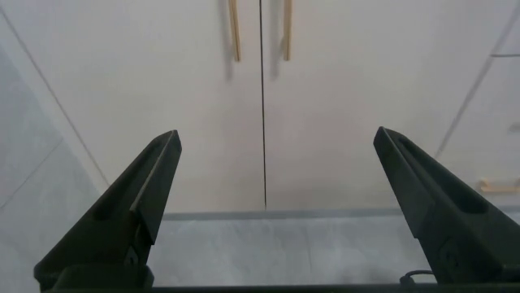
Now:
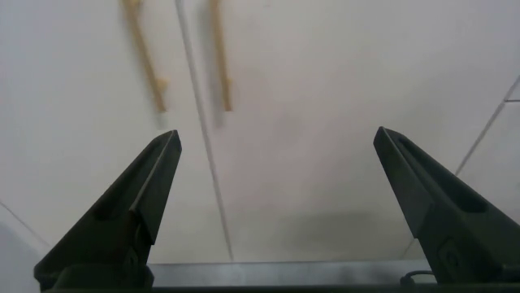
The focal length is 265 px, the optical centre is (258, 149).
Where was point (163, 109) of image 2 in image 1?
[238, 59]
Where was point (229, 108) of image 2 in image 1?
[288, 58]
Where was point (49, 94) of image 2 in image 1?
[160, 47]
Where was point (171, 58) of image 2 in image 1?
[252, 20]
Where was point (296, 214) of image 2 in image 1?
[323, 158]
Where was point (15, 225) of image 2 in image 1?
[97, 166]
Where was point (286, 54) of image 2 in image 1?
[331, 18]
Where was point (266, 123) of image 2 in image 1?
[310, 73]
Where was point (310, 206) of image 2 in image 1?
[335, 150]
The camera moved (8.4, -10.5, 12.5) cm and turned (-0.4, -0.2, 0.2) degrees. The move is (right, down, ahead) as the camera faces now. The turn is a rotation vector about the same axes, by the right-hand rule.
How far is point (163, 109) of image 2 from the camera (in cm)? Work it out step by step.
In image 1: (238, 59)
Lens distortion: small
Without the rotation = (238, 59) rotated by (0.4, 0.2, -0.2) degrees = (239, 57)
Shift in x = 239 - 163 = 76 px
Pixels from centre = 239 - 258 = -19 px
Depth = (focal length · move right - pixels from centre · move ahead) / shift = (265 · 8.4 - (-19) · 12.5) / 76 = (2226 - (-237.5)) / 76 = 2463.5 / 76 = 32.4 cm
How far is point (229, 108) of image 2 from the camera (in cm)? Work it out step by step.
In image 1: (288, 58)
Lens distortion: small
Without the rotation = (288, 58) rotated by (0.4, 0.2, -0.2) degrees = (289, 56)
Shift in x = 289 - 229 = 60 px
Pixels from centre = 289 - 258 = 31 px
Depth = (focal length · move right - pixels from centre · move ahead) / shift = (265 · 8.4 - 31 · 12.5) / 60 = (2226 - 387.5) / 60 = 1838.5 / 60 = 30.6 cm
